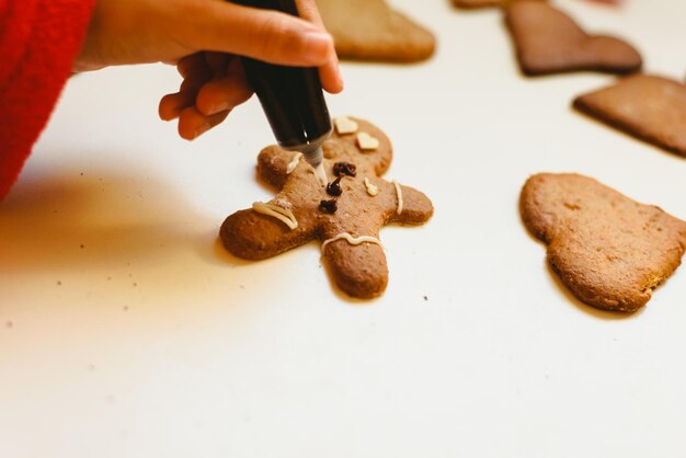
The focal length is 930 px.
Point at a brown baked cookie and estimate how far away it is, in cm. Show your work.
Pixel: (331, 208)
Edge pixels: (219, 232), (421, 193)
Apparent size = √((421 - 219)² + (232 - 193)²) = 206 px
Actual size ≈ 7.5 cm
Distance = focal length · actual size / apparent size = 930 · 7.5 / 206 = 33.9 cm
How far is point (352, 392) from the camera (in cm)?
30.4
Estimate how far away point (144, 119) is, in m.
0.384
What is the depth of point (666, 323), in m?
0.337
